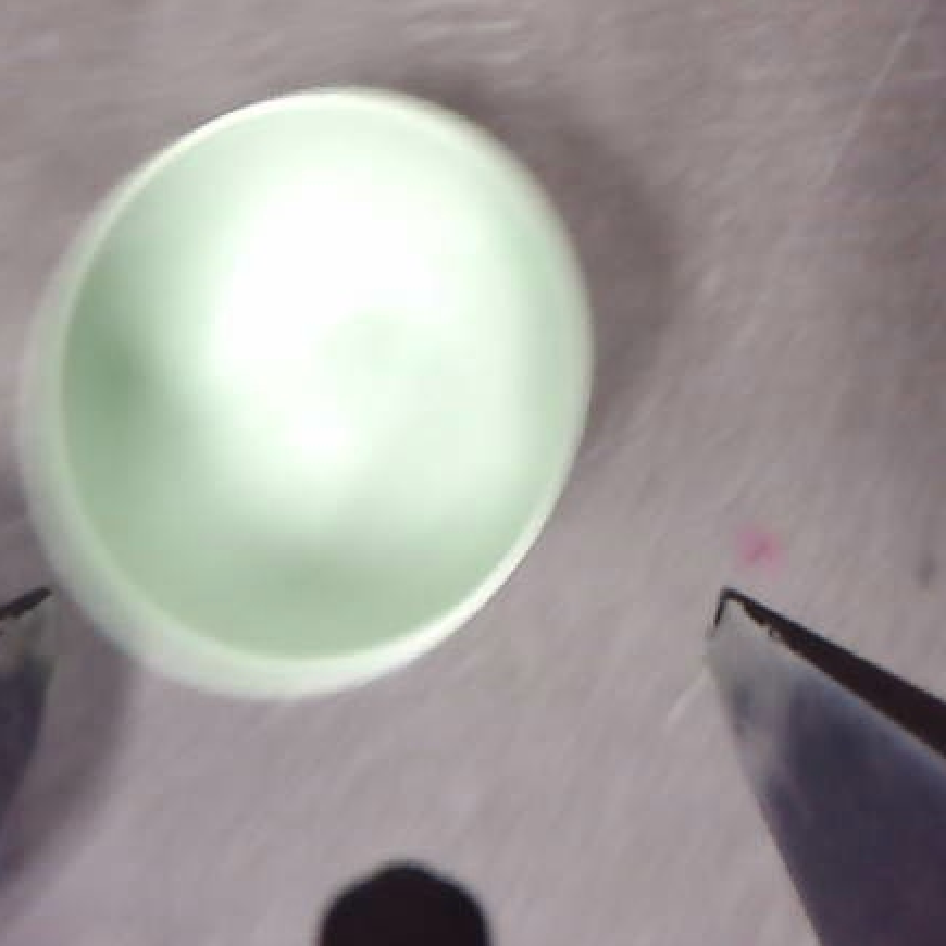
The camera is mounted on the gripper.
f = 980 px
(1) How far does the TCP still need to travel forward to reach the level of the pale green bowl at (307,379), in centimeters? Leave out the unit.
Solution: 15.7
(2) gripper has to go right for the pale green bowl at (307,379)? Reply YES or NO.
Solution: NO
